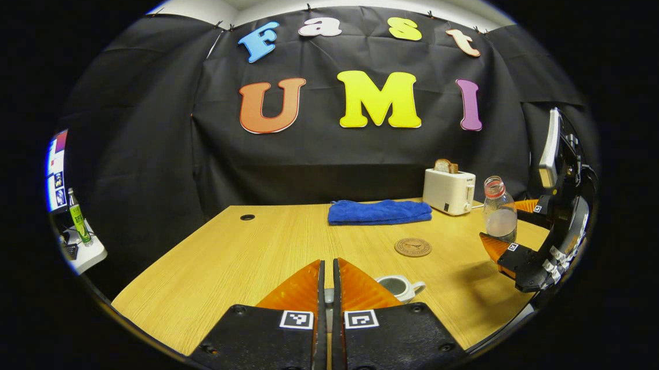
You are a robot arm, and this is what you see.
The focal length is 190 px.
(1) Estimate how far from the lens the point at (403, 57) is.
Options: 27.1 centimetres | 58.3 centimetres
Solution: 58.3 centimetres
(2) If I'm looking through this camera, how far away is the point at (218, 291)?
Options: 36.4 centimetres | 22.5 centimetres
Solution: 22.5 centimetres
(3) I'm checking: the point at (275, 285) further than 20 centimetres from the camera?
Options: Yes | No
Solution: Yes
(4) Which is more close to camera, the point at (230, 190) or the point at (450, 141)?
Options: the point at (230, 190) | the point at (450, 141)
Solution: the point at (450, 141)
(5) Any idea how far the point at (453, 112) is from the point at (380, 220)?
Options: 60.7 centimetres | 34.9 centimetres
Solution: 60.7 centimetres
